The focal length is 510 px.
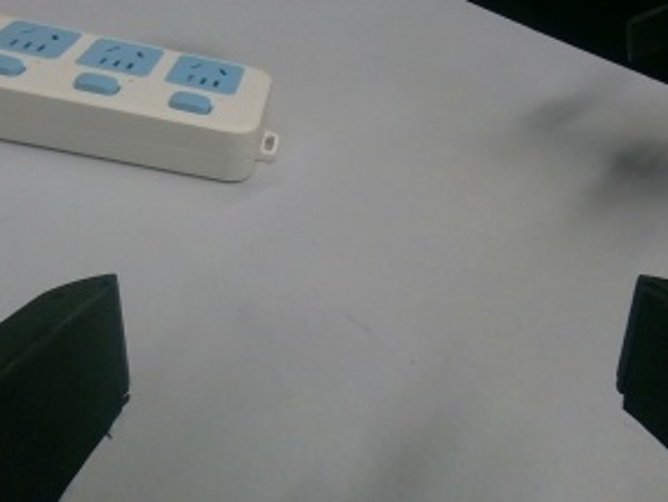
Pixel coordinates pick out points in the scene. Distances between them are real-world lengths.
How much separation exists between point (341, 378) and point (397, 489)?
4.1cm

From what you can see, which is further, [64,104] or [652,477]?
[64,104]

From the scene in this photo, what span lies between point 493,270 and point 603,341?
0.182 feet

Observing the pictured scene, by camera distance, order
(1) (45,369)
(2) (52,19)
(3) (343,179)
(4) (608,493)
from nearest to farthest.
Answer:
(1) (45,369), (4) (608,493), (3) (343,179), (2) (52,19)

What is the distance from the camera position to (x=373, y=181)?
0.895 ft

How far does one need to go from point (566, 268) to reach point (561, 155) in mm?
119

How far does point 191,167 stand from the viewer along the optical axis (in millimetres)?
236

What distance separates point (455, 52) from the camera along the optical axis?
0.439 meters

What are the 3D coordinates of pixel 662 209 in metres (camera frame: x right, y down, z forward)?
(0.205, -0.026, 0.320)

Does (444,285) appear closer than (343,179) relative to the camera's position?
Yes

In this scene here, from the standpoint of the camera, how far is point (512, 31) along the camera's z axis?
513mm

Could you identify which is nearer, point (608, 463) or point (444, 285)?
point (608, 463)

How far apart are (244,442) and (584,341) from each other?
0.499ft

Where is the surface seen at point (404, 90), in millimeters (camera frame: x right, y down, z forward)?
(50, -114, 364)

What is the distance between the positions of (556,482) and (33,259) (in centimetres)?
20.2

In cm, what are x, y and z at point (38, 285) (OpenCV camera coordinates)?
(-10.6, 1.2, 18.1)

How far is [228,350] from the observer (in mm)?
178

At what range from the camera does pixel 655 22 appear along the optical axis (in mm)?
301

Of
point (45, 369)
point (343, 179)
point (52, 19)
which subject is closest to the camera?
point (45, 369)

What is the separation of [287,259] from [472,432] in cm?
9.9

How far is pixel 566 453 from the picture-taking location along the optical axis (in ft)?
0.583

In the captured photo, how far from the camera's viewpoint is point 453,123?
0.342 meters

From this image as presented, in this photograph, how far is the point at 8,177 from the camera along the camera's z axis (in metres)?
0.216
